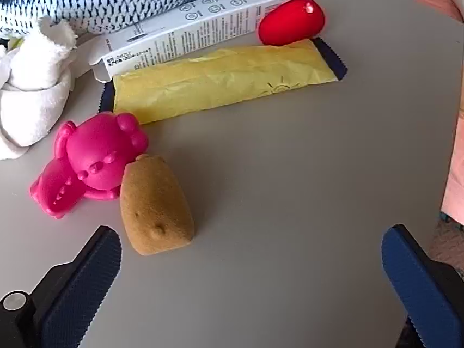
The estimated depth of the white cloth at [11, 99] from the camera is 6.0 inches.
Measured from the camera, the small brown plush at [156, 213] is 5.3 inches away.
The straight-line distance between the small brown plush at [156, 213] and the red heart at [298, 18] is 5.7 inches.
